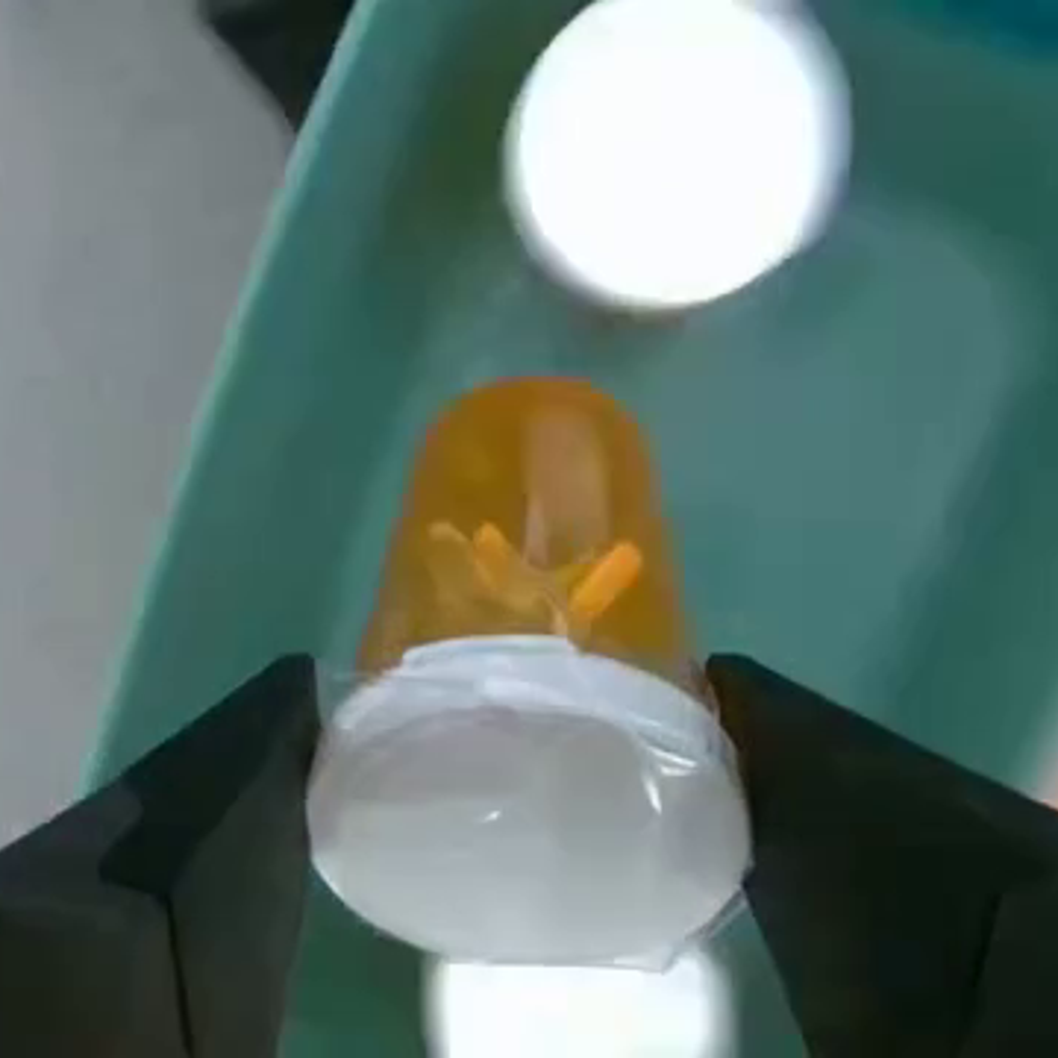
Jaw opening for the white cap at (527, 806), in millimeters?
40 millimeters
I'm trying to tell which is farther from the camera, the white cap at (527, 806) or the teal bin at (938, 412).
the teal bin
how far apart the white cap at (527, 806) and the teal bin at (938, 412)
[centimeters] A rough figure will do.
15 centimeters
